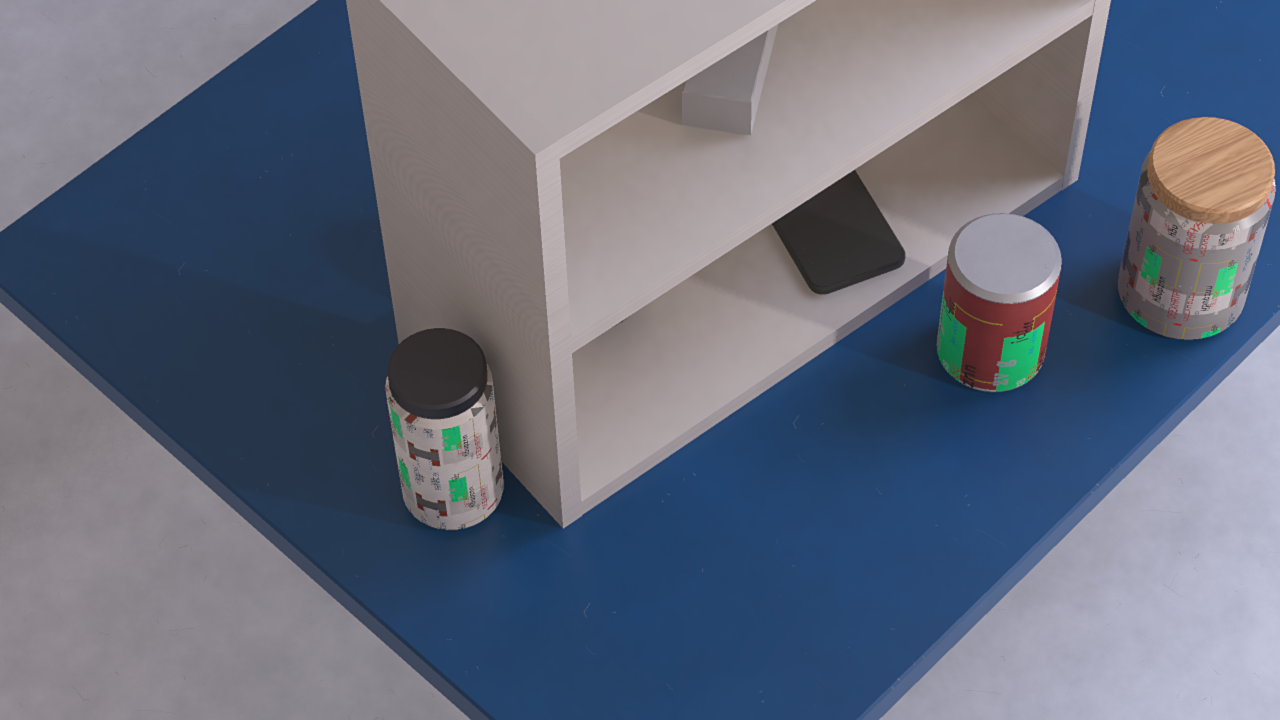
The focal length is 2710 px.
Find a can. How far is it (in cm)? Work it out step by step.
Location: (998, 301)
Edge pixels: (987, 391), (1010, 214)
Span in pixels = √((1010 − 987)² + (391 − 214)²) = 178 px
True span ≈ 12.5 cm
Distance from the camera = focal length × true span / span in pixels = 2710 × 12.5 / 178 = 190.3 cm
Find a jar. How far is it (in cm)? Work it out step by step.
Location: (1196, 228)
Edge pixels: (1169, 336), (1223, 119)
Span in pixels = √((1223 − 1169)² + (336 − 119)²) = 224 px
True span ≈ 15.7 cm
Distance from the camera = focal length × true span / span in pixels = 2710 × 15.7 / 224 = 189.9 cm
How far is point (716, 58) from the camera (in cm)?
152.4
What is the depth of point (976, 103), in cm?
196.9
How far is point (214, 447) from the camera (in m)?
1.83
